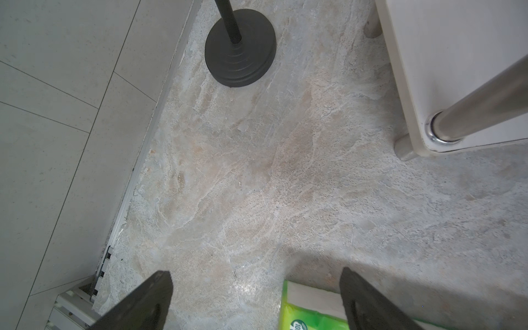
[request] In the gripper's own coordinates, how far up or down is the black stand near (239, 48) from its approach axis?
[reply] 11.7 cm up.
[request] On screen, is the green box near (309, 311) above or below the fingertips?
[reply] Below.
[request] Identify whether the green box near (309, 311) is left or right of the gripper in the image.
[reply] Right.
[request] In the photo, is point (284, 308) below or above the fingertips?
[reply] Below.
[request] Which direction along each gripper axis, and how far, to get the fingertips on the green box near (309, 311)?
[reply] 4.7 cm right, then 9.3 cm down, then 3.3 cm forward.
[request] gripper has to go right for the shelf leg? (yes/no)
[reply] Yes.
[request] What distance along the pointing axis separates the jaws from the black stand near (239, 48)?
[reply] Approx. 25.3 cm.
